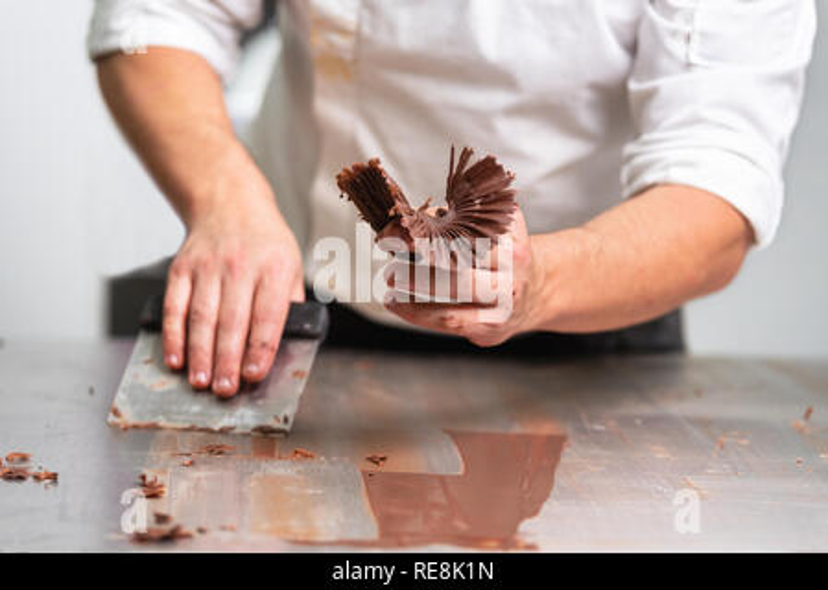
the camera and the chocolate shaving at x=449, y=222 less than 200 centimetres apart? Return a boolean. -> True
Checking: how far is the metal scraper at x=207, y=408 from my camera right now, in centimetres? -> 118.2 centimetres
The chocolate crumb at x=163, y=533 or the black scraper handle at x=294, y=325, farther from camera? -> The black scraper handle
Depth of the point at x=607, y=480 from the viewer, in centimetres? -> 108.9 centimetres
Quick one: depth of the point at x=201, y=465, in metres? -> 1.080 metres
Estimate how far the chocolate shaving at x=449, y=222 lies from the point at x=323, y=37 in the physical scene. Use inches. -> 16.5 inches
